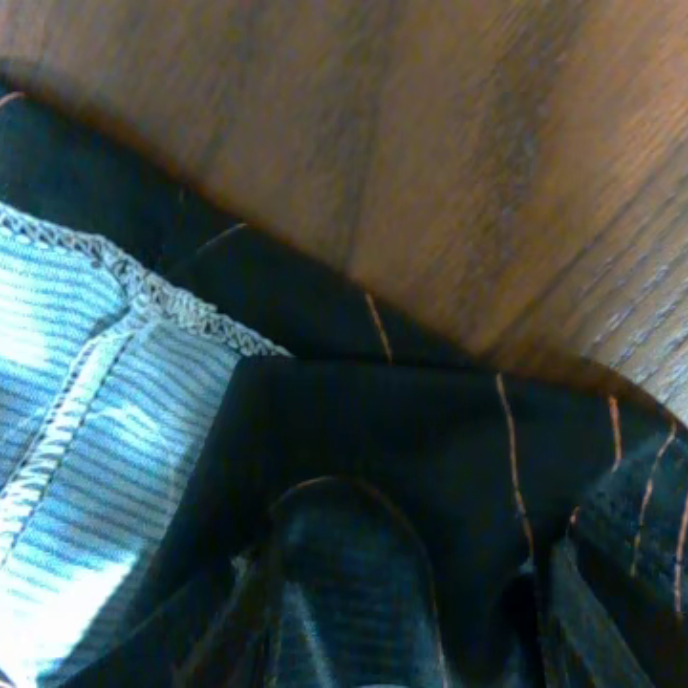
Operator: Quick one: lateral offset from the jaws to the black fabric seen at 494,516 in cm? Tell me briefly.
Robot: For the black fabric seen at 494,516: 1.3 cm right.
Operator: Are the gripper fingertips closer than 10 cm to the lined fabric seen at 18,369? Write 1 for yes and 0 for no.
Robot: 1
